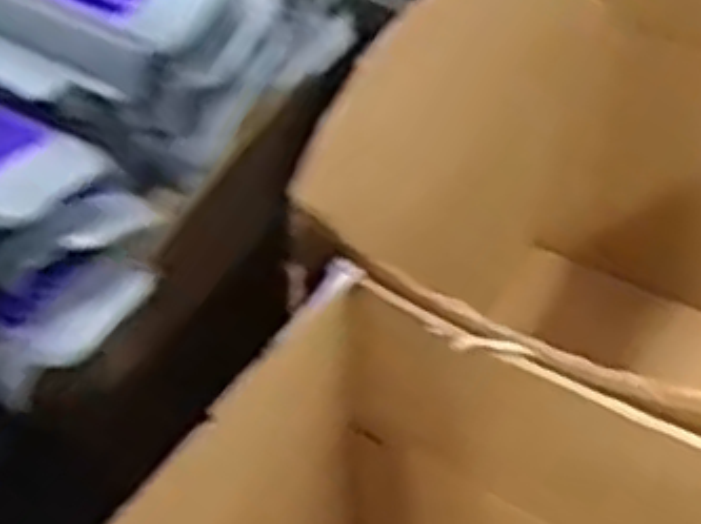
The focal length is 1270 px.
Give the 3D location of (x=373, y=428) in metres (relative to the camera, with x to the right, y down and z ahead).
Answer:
(0.019, 0.137, 1.039)

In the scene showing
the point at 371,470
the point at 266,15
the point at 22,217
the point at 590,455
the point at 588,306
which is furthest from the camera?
the point at 588,306

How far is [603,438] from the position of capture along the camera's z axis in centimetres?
74.2

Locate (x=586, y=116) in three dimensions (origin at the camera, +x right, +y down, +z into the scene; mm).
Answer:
(261, -160, 1399)

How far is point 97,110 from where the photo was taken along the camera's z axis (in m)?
0.55

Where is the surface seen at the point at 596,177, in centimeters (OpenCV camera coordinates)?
(28.3, -9.7, 145.2)

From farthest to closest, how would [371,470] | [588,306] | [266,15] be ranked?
[588,306] → [371,470] → [266,15]

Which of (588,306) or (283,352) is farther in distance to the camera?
(588,306)

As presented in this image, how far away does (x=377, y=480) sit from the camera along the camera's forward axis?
3.533 ft

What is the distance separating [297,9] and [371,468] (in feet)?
1.76

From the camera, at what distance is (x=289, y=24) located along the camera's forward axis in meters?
0.62

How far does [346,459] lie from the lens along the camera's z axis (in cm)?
105.9

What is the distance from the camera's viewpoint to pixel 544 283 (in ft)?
4.97

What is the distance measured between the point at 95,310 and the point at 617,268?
1089 mm

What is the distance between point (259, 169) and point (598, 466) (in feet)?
1.63

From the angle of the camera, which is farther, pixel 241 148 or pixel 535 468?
pixel 241 148

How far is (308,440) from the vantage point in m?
0.94

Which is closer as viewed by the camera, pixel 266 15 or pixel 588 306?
pixel 266 15

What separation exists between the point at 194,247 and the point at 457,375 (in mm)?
440

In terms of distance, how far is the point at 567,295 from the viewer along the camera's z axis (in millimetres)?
1508

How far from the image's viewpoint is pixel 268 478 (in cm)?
93.5

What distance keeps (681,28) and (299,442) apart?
2.108 feet

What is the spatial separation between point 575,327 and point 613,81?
283 millimetres
